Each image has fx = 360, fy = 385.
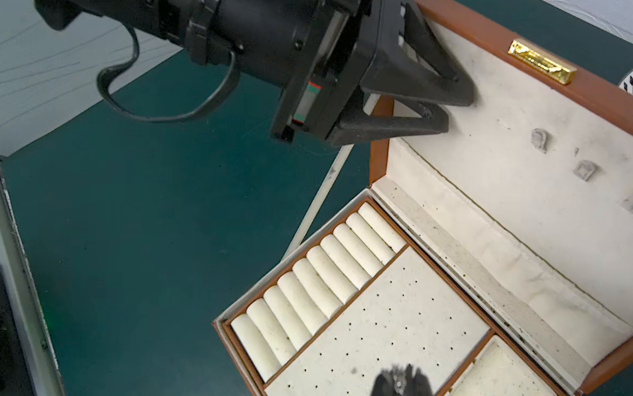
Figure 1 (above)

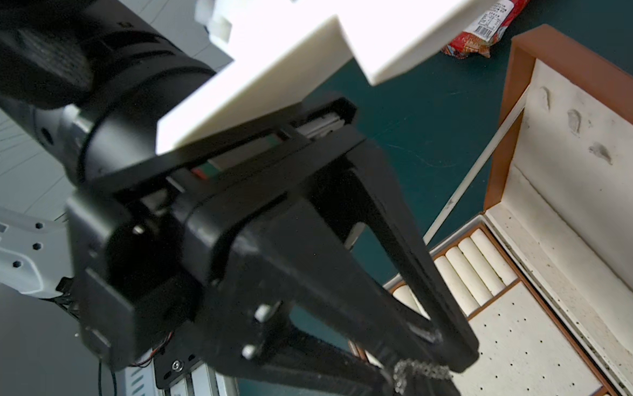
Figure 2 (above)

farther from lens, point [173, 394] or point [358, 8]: Point [173, 394].
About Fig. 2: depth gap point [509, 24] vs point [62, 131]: 31.7 cm.
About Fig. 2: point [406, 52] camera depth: 6.8 cm.
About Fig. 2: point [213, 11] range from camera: 12.6 cm.
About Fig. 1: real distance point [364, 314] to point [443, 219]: 9.9 cm.
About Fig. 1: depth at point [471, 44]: 18.7 cm.
